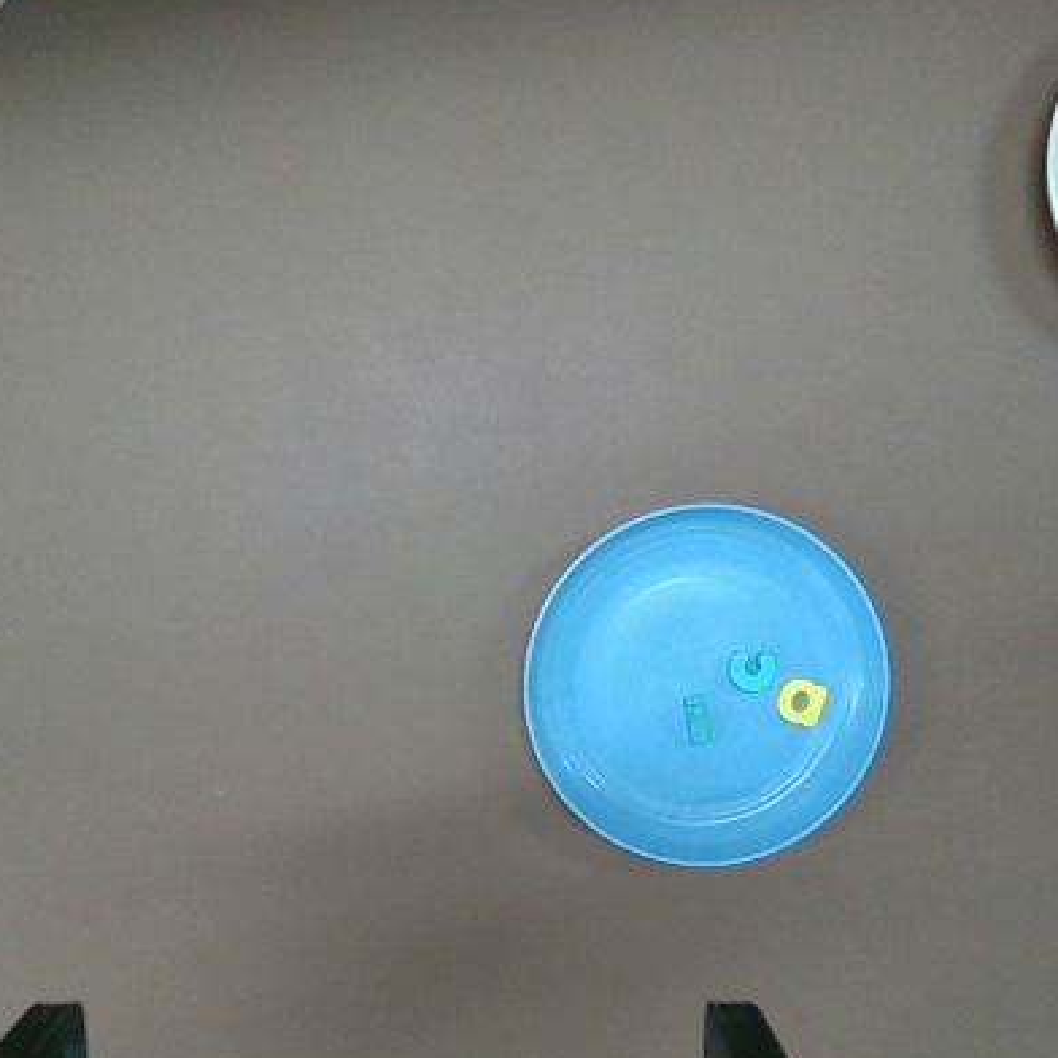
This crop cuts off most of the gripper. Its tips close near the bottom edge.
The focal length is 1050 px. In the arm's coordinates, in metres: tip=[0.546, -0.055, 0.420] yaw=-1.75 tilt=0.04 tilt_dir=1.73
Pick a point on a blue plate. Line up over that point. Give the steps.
Blue plate: at (705, 678)
Where the gripper would land: (474, 665)
Offset right in the image ≈ 0.129 m
Offset up in the image ≈ -0.009 m
Image right, in the arm's axes = (cos(yaw), sin(yaw)) = (cos(-1.75), sin(-1.75)) = (-0.178, -0.984)
Image up, in the arm's axes = (-sin(yaw), cos(yaw)) = (0.984, -0.178)
Move = offset right × image right + offset up × image up = 0.129 × (-0.178, -0.984) + (-0.009) × (0.984, -0.178) = (-0.032, -0.125) m
Goal = tip + move = (0.546, -0.055) + (-0.032, -0.125) = (0.514, -0.180) m
Distance to move = √((-0.032)² + (-0.125)²) = 0.129 m
Lined up to begin with (within 0.02 m)? 0.129 ≥ 0.02, so no
